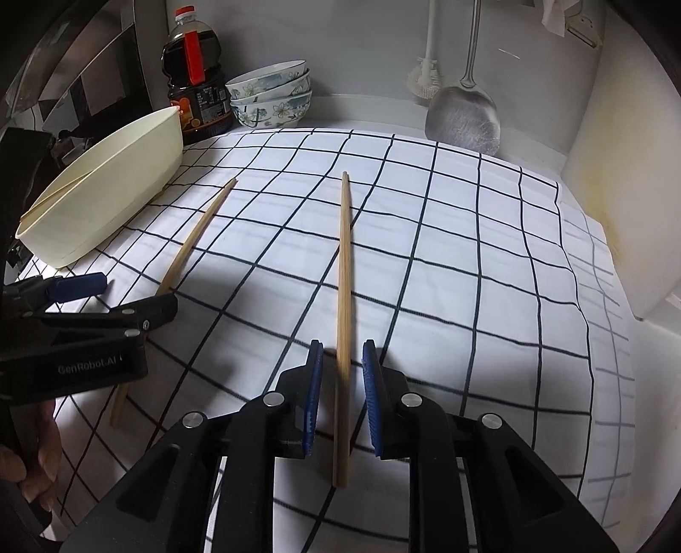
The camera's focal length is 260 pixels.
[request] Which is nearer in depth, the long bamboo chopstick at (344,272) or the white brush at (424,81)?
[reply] long bamboo chopstick
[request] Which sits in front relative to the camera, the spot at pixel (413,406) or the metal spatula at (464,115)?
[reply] spot at pixel (413,406)
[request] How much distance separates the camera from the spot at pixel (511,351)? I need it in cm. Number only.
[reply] 12.4
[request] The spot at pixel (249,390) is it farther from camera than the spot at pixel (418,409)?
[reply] Yes
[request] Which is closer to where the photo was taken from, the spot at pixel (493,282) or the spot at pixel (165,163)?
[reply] spot at pixel (493,282)
